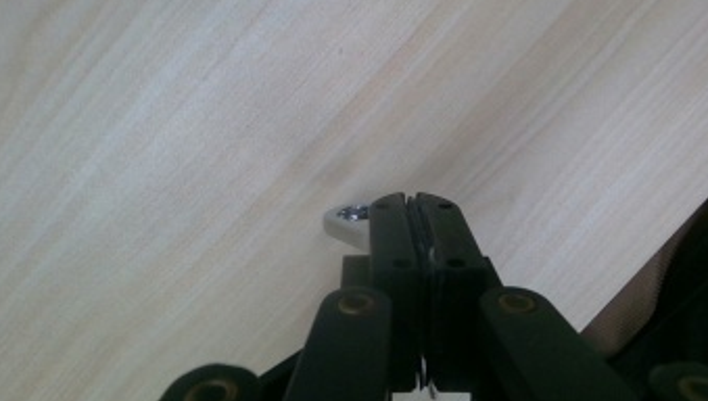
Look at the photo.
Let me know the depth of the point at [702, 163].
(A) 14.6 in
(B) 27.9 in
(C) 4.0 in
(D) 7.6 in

D

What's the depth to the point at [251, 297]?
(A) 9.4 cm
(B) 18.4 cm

B

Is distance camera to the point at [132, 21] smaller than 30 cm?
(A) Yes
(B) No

A

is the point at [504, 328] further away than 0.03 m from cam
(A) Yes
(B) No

A

